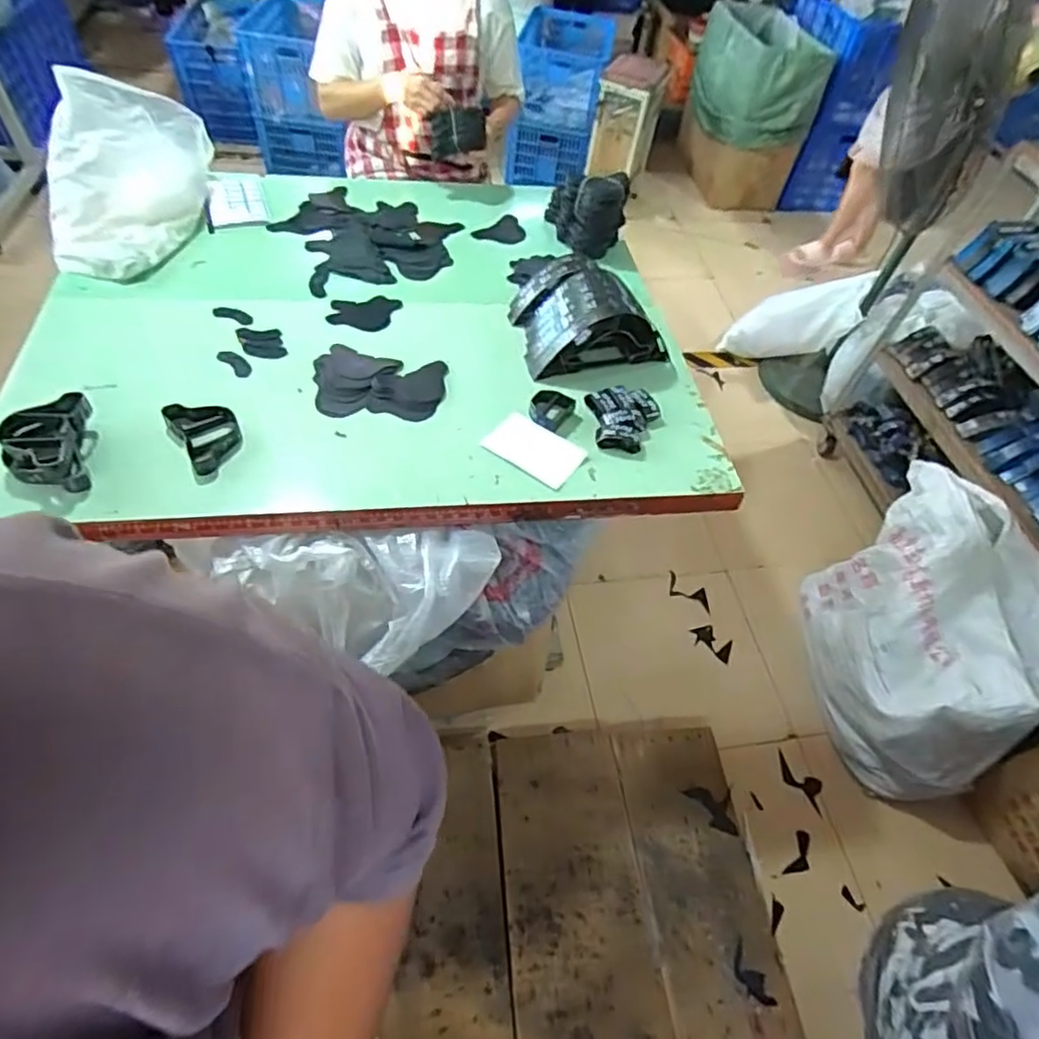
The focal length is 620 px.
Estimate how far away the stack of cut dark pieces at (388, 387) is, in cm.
111.9
